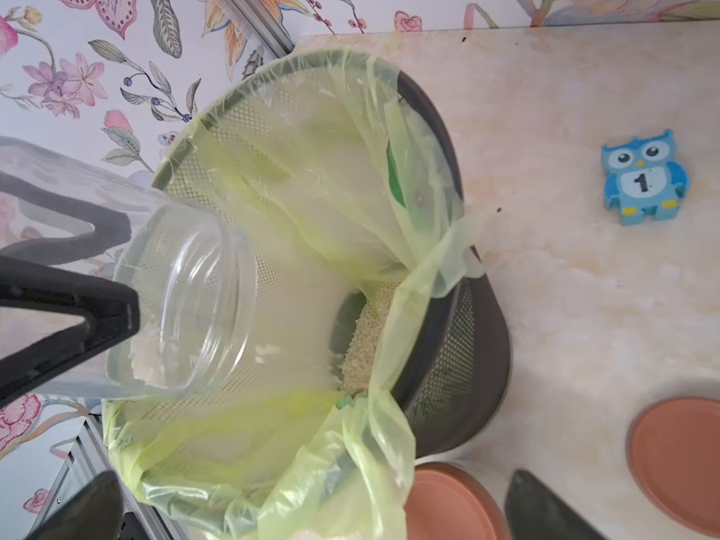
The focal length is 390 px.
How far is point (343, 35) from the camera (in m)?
0.618
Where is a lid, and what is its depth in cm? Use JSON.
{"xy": [713, 468], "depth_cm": 25.3}
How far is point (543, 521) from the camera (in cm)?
8.1
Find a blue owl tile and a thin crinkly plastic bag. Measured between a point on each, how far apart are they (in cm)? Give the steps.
Blue owl tile: at (647, 180), depth ≈ 32.1 cm
Thin crinkly plastic bag: at (319, 163), depth ≈ 27.1 cm
Offset in the image plane ≈ 27.3 cm
Depth offset = 32.1 - 27.1 = 5.0 cm
Distance = sqrt(offset in the image plane^2 + depth offset^2) = sqrt(27.3^2 + 5.0^2) = 27.8 cm
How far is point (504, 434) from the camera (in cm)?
34.1
